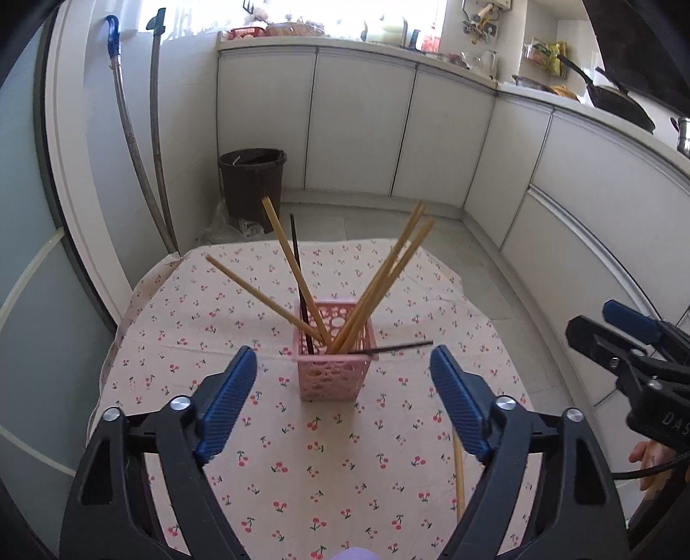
Q1. I need to know which of the spot at pixel (x=218, y=311) and the spot at pixel (x=159, y=122) is farther from the camera. Format: JSON
A1. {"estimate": "spot at pixel (x=159, y=122)"}

Q2. Verify: the spot at pixel (x=334, y=305) has smaller depth from the camera than the spot at pixel (x=253, y=306). Format: JSON
A2. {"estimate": true}

Q3. Tell me how far into the scene the spot at pixel (x=321, y=478) sits, measured from the camera. In centimetres, please. Format: JSON
A3. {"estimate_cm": 22.1}

Q4. What's the camera's distance to the spot at pixel (x=323, y=170) in centimetres? Format: JSON
A4. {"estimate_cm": 109.6}

